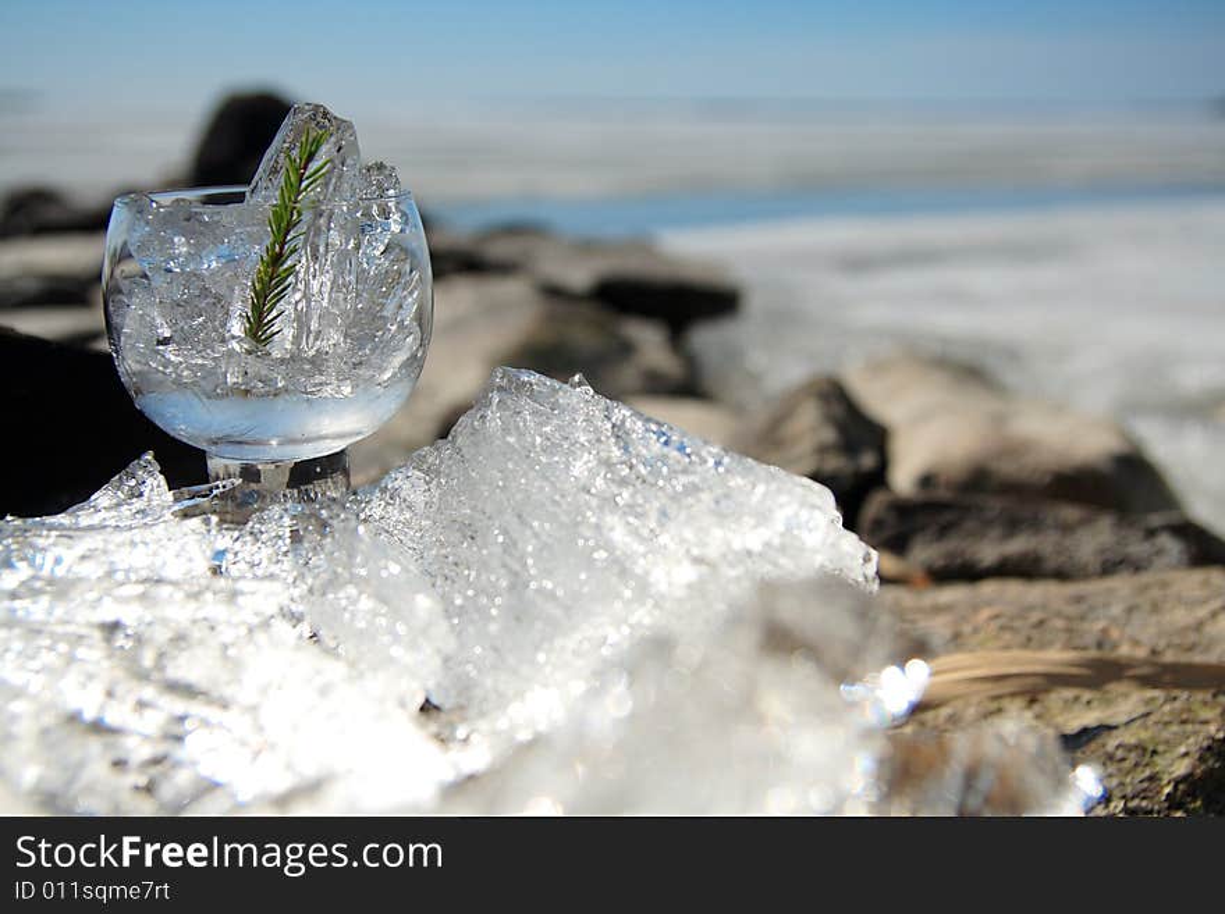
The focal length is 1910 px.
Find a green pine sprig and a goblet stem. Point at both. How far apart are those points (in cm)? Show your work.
Green pine sprig: at (284, 241), depth: about 48.5 cm
Goblet stem: at (277, 483), depth: about 51.4 cm
Gap across the image: about 6.2 cm
Depth gap = 51.4 - 48.5 = 2.9 cm
Straight-line distance = sqrt(gap across the image^2 + depth gap^2) = sqrt(6.2^2 + 2.9^2) = 6.8 cm
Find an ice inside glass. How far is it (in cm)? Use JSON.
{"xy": [315, 322], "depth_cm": 49.6}
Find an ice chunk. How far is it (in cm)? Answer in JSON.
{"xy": [588, 540], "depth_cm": 45.0}
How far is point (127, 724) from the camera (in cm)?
42.3
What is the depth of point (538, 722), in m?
0.428
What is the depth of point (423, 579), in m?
0.451
